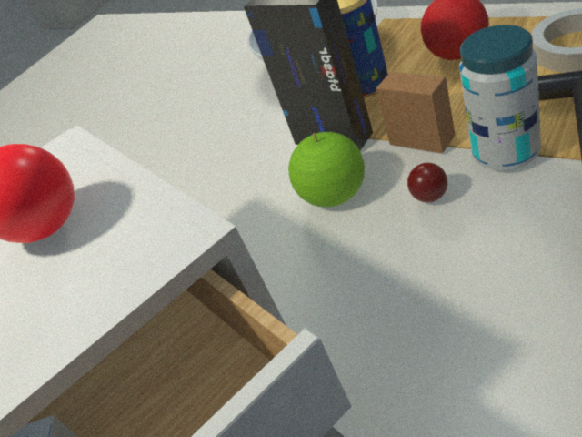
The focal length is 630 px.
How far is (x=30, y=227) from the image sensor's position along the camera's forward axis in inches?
16.05

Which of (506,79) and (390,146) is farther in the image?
(390,146)

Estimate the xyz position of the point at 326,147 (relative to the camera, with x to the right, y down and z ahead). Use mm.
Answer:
(35, -70, 621)

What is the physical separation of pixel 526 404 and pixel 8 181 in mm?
382

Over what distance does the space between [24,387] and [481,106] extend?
0.439 meters

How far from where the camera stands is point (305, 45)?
0.641 meters

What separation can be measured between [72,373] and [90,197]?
154 mm

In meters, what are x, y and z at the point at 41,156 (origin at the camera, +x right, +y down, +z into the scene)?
(-0.163, -0.041, 0.414)

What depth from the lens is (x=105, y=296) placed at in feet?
1.237

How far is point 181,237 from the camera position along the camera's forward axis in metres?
0.396

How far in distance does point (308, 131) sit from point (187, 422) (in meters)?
0.417

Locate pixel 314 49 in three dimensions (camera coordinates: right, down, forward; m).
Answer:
(0.024, -0.172, 0.638)

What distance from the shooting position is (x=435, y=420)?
0.458 metres

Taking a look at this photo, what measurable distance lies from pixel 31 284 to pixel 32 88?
2.782 ft

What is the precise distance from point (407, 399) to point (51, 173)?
11.97 inches

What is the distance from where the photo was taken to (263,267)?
63.1 centimetres

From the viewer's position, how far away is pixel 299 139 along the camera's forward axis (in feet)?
2.470

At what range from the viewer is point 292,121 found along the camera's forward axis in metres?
0.736

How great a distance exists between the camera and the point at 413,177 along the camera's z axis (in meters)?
0.605
